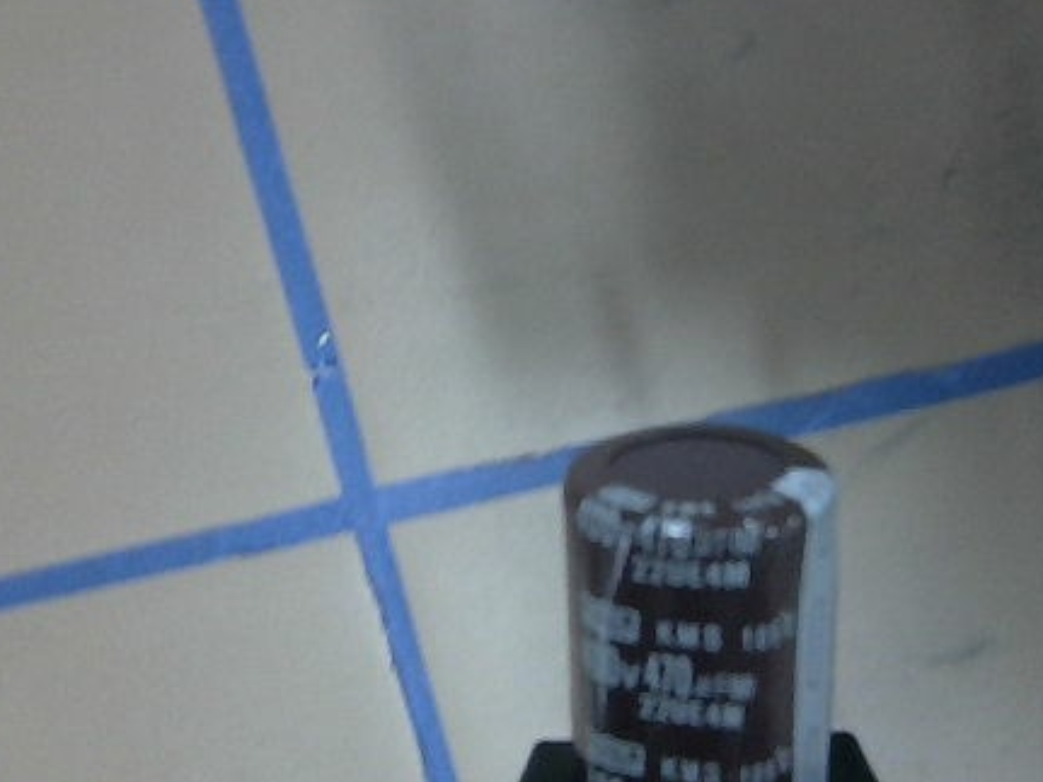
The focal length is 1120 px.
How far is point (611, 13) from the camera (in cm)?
28.4
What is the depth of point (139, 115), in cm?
29.5
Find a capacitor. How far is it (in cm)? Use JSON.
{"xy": [695, 524], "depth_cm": 11.8}
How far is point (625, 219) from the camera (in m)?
0.293
